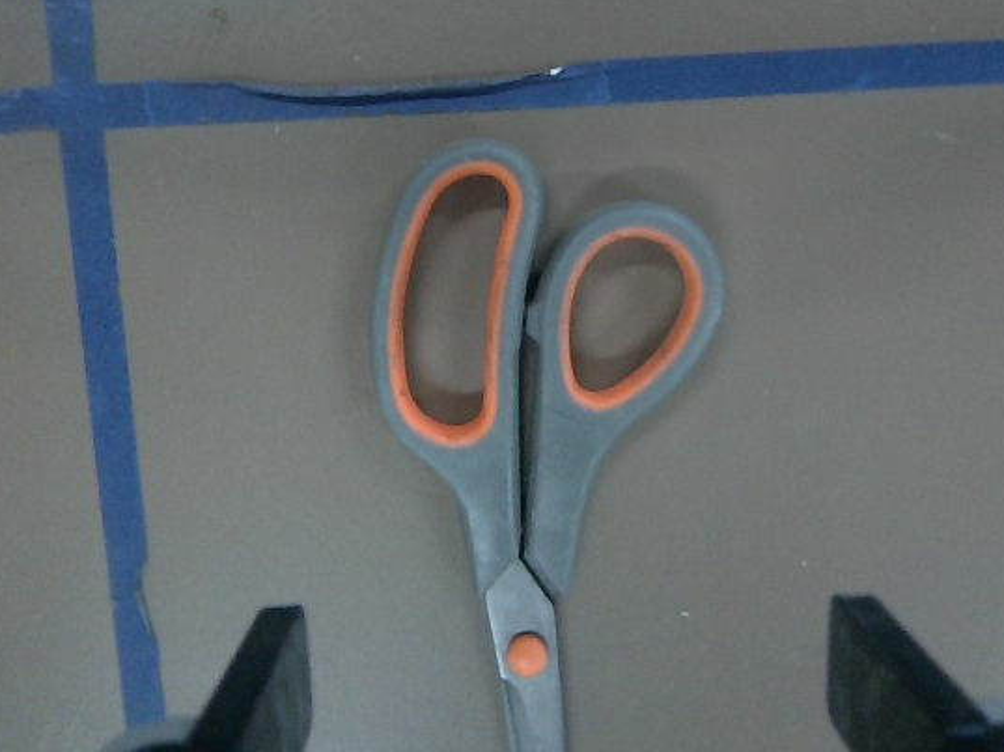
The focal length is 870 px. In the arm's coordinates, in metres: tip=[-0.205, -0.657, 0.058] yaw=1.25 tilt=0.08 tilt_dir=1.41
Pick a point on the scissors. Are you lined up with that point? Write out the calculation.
Scissors: at (525, 555)
Going straight down, the gripper lands at: (537, 538)
Offset right in the image ≈ -0.003 m
Offset up in the image ≈ -0.005 m
Image right, in the arm's axes = (cos(yaw), sin(yaw)) = (cos(1.25), sin(1.25)) = (0.315, 0.949)
Image up, in the arm's axes = (-sin(yaw), cos(yaw)) = (-0.949, 0.315)
Move = offset right · image right + offset up · image up = -0.003 · (0.315, 0.949) + (-0.005) · (-0.949, 0.315) = (0.004, -0.004) m
Target = tip + move = (-0.205, -0.657) + (0.004, -0.004) = (-0.201, -0.661) m
Distance to move = √(0.004² + (-0.004)²) = 0.006 m
Lined up (within 0.02 m)? 0.006 < 0.02, so yes
